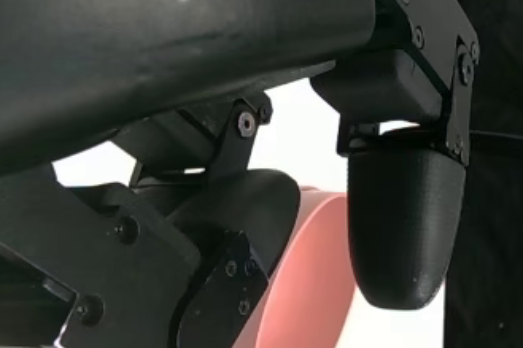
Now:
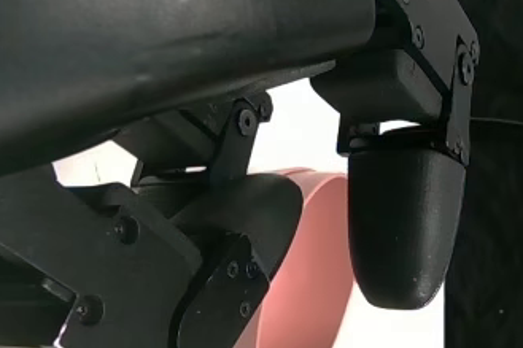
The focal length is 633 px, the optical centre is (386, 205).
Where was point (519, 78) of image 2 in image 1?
out of view
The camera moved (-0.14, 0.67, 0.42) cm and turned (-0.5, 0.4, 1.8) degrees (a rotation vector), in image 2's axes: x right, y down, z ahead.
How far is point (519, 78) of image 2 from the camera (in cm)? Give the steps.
In image 1: out of view, so can't triangulate
Depth: about 89.9 cm
